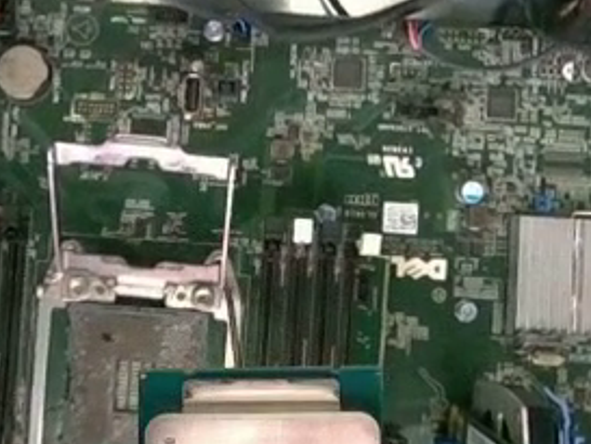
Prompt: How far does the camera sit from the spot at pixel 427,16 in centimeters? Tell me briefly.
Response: 33.7 cm or so.

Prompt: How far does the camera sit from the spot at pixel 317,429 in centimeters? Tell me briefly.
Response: 15.8 cm or so.

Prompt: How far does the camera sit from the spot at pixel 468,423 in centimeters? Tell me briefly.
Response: 30.2 cm or so.

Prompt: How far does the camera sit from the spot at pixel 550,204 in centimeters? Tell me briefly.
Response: 33.0 cm or so.

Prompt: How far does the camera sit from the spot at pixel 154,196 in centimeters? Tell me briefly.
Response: 32.0 cm or so.

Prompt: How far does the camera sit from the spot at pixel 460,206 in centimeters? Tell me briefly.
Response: 32.9 cm or so.

